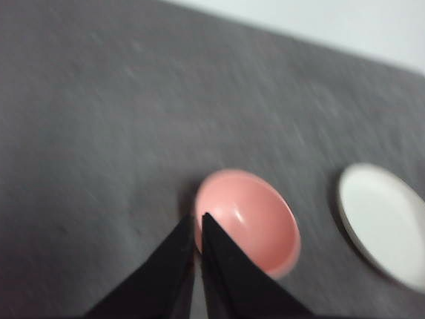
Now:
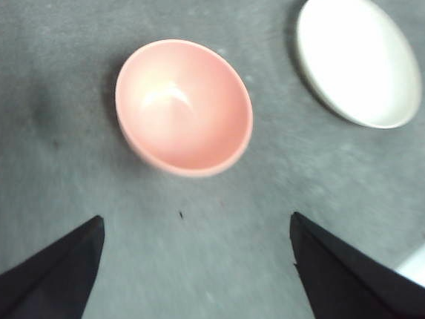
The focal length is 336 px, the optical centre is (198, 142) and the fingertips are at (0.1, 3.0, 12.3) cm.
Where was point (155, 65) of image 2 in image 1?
[224, 188]
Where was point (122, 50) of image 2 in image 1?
[197, 175]
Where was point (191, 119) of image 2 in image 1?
[247, 238]
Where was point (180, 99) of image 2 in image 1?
[240, 221]
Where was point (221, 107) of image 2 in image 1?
[273, 232]
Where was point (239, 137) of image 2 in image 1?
[286, 256]
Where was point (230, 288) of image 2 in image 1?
out of view
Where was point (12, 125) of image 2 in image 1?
[110, 214]
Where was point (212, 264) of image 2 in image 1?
out of view
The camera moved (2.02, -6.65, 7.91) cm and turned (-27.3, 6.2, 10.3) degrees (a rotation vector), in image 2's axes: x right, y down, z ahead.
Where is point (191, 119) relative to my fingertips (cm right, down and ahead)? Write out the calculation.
Same point in image 1: (247, 238)
Lens distortion: small
With the camera's turn undone = (247, 238) rotated by (27.3, -6.2, -10.3) degrees = (211, 68)
Shift in y = 68 − 119 = -51 px
Pixels from centre = 68 − 142 = -74 px
Depth = (focal length × move down − pixels from centre × move ahead) ÷ shift = (336 × (-6.65) − (-74) × 7.91) ÷ (-51) = (-2234.4 − (-585.34)) ÷ (-51) = -1649.06 ÷ (-51) = 32.3 cm
Right of the camera = (x − centre x) × depth ÷ focal length = (191 − 198) × 32.3 ÷ 336 = -0.7 cm
Down from the camera = (y − centre y) × depth ÷ focal length = (119 − 142) × 32.3 ÷ 336 = -2.2 cm
From the fingertips = (right, down, depth) − fingertips = (-0.7, -2.2, 32.3) − (0.1, 3.0, 12.3) = (-0.8, -5.2, 20.0) cm
Would the fingertips close on that exact spot? no
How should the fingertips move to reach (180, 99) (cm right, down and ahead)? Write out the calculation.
Same point in image 1: (240, 221)
Lens distortion: small
With the camera's turn undone = (240, 221) rotated by (27.3, -6.2, -10.3) degrees = (202, 53)
Shift in y = 53 − 99 = -46 px
Pixels from centre = 53 − 142 = -89 px
Depth = (focal length × move down − pixels from centre × move ahead) ÷ shift = (336 × (-6.65) − (-89) × 7.91) ÷ (-46) = (-2234.4 − (-703.99)) ÷ (-46) = -1530.41 ÷ (-46) = 33.3 cm
Right of the camera = (x − centre x) × depth ÷ focal length = (180 − 198) × 33.3 ÷ 336 = -1.8 cm
Down from the camera = (y − centre y) × depth ÷ focal length = (99 − 142) × 33.3 ÷ 336 = -4.3 cm
From the fingertips = (right, down, depth) − fingertips = (-1.8, -4.3, 33.3) − (0.1, 3.0, 12.3) = (-1.9, -7.3, 21.0) cm
Would the fingertips close on that exact spot? no
